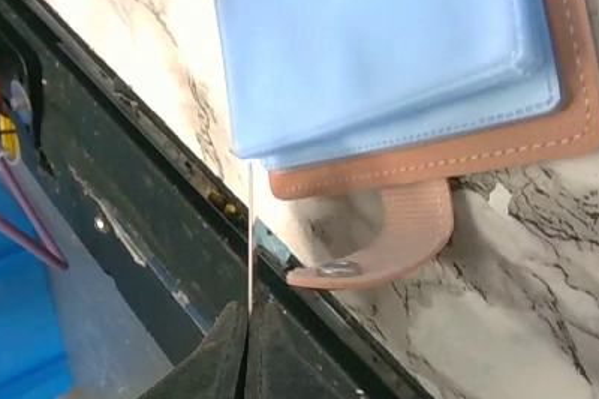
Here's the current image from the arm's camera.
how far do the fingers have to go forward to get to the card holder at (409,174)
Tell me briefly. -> 23 mm ahead.
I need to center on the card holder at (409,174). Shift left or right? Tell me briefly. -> right
